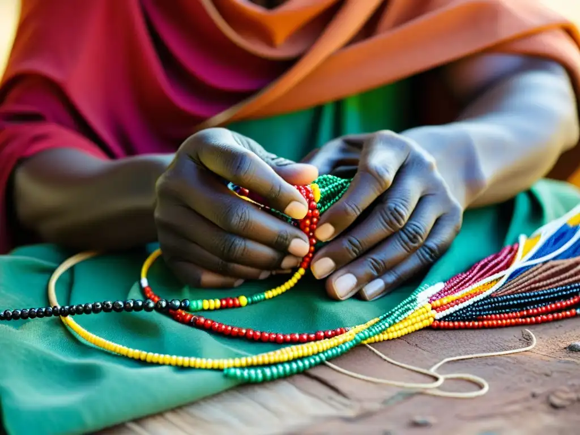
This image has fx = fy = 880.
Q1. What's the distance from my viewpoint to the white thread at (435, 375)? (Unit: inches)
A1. 21.0

